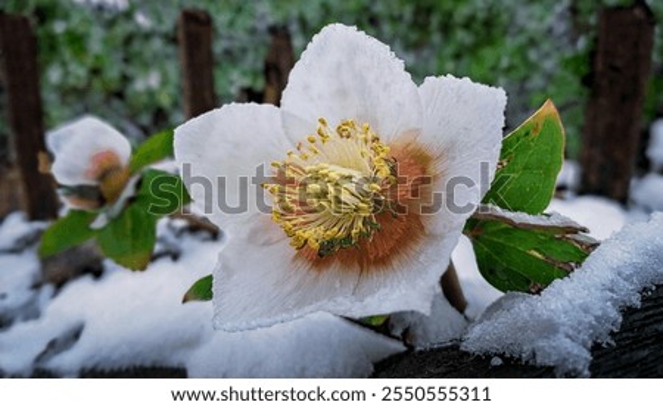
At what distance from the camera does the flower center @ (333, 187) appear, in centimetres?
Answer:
The depth is 24.1cm.
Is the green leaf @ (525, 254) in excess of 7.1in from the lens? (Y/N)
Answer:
Y
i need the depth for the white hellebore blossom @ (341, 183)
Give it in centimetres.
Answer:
The depth is 24.2cm.
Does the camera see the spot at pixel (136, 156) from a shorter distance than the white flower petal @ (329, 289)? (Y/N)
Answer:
N
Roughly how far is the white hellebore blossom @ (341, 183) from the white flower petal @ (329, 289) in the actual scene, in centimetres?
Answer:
Looks like 2.5cm.
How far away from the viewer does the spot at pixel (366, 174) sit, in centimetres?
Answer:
That's 24.7cm.
